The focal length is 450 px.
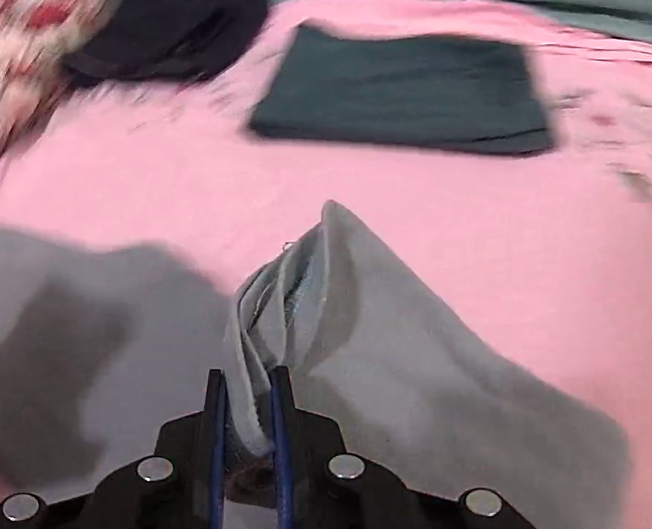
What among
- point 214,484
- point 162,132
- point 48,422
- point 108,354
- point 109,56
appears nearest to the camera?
point 214,484

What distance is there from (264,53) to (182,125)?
16.0cm

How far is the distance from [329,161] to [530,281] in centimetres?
18.0

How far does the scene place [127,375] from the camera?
22.7cm

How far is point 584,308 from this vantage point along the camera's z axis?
0.236 m

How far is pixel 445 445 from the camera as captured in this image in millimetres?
178

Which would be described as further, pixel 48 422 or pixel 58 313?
pixel 58 313

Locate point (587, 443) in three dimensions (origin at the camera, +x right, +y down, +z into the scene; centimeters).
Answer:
(13.3, 8.6, 18.0)

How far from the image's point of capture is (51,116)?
1.643ft

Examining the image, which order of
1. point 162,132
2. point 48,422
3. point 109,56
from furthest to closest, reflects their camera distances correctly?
point 109,56, point 162,132, point 48,422

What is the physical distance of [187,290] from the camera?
0.268 meters

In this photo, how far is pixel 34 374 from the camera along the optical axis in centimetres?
23.0

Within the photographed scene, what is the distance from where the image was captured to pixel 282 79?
1.300 ft

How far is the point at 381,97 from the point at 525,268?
7.74 inches

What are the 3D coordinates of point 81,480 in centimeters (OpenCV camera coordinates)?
(-12.1, 11.3, 18.4)

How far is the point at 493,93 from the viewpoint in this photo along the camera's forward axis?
1.155 ft

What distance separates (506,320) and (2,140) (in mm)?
584

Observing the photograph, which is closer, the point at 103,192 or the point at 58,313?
the point at 58,313

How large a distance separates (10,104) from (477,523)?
2.021 ft

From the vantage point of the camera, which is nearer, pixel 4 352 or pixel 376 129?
pixel 4 352

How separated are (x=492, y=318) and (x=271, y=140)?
24.1 cm

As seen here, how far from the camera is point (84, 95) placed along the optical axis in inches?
20.26

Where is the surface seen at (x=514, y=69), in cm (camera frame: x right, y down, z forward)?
(17.8, -17.5, 35.3)
